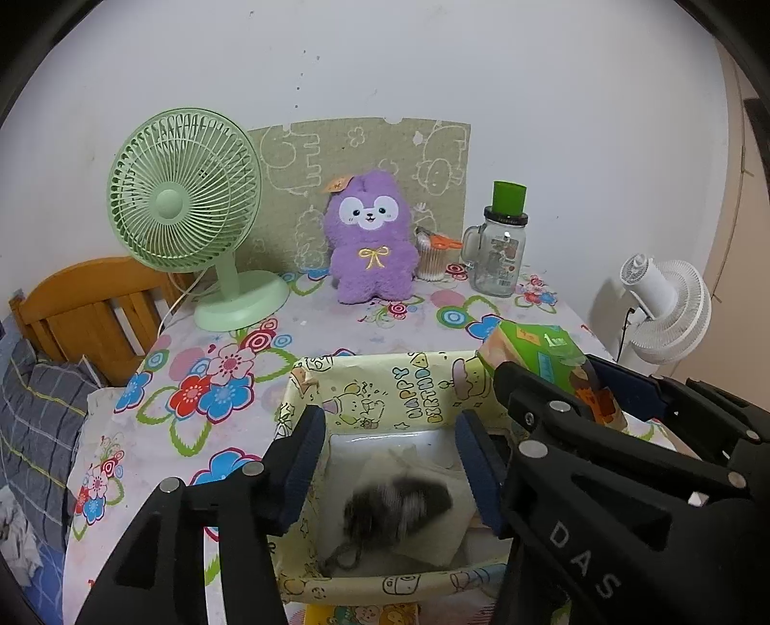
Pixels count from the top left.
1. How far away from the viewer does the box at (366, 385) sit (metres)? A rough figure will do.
0.22 metres
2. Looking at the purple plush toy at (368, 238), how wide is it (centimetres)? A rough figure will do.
14 centimetres
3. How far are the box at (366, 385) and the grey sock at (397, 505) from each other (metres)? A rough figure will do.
0.09 metres
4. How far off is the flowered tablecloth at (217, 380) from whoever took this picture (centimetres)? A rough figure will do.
32 centimetres
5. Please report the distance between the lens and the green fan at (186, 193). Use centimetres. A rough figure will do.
24 centimetres
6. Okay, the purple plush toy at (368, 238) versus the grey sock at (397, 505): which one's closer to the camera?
The grey sock
